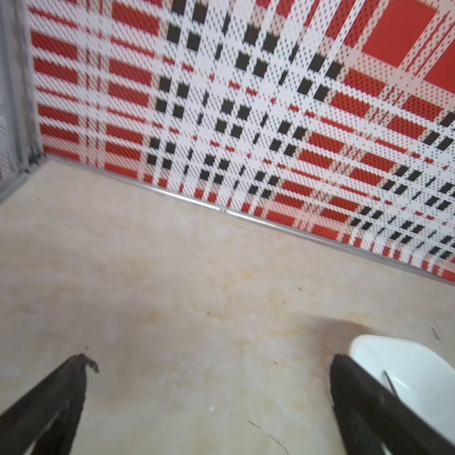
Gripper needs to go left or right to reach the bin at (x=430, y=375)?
right
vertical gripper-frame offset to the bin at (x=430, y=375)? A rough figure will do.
down by 0.21 metres
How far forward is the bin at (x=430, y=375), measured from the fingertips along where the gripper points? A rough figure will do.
0.14 metres
